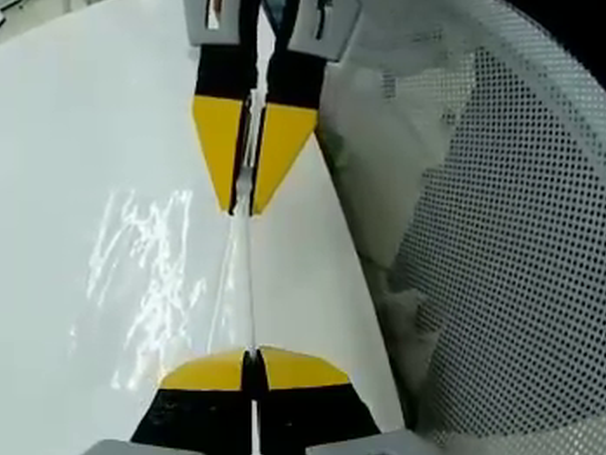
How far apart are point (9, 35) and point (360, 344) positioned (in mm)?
4145

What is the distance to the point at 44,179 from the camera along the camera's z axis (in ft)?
1.058

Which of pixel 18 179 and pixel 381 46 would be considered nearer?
pixel 381 46

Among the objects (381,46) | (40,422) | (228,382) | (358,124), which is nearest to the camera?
(228,382)

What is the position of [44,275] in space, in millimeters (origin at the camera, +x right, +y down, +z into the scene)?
(-222, 50, 263)

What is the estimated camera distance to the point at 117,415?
0.205m

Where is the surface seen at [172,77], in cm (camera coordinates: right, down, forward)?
(-15.6, -18.1, 39.9)

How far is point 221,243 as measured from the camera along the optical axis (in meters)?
0.276

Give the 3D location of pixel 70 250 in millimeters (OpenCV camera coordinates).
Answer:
(-201, 26, 276)

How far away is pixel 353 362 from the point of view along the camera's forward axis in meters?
0.225

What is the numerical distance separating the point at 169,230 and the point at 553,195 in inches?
10.73

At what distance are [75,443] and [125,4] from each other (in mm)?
734

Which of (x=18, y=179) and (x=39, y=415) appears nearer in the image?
(x=39, y=415)

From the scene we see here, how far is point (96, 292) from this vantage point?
255 millimetres

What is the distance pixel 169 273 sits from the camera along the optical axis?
0.866 ft

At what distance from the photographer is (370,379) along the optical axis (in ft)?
0.717

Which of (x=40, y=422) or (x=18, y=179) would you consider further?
(x=18, y=179)

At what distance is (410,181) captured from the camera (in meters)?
0.267

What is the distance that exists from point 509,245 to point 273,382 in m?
0.170

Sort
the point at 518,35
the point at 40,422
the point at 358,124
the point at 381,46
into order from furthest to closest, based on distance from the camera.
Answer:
the point at 358,124
the point at 381,46
the point at 40,422
the point at 518,35

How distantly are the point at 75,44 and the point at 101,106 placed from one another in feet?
0.825

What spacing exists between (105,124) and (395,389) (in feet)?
1.272

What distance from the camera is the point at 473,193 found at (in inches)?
8.65
